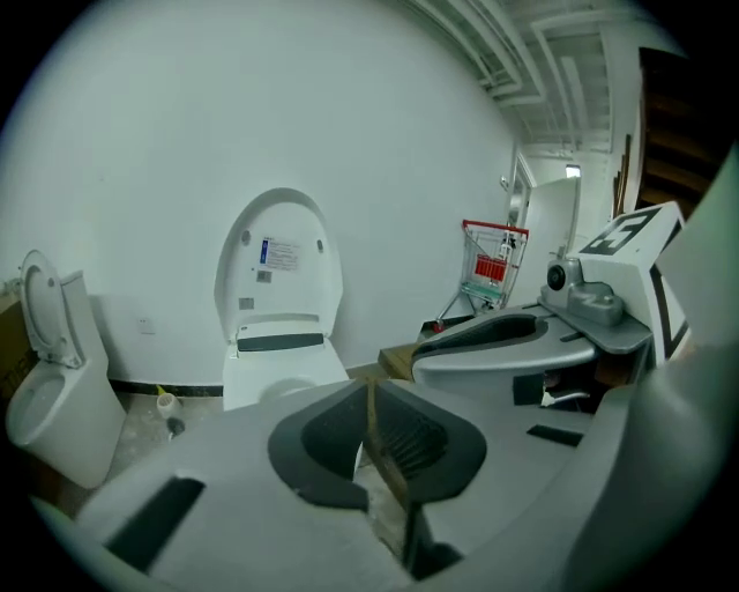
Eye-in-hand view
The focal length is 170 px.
Distance of pixel (445,234) from the lens? A rough figure will do.

43 inches

Tell me: pixel (477,219) or pixel (262,202), which is nearer the camera?

pixel (262,202)

How far does the camera sit from pixel (275,309)? A rough figure will do.

23 inches

What's the camera's distance to pixel (323,205)? A rough figure will do.

26 inches

Is pixel (337,349) nearer to the camera than pixel (306,310), or the other way round?

pixel (306,310)

Measure how far pixel (323,205) and pixel (337,349) are from each other. A rough figure will do.

30 inches

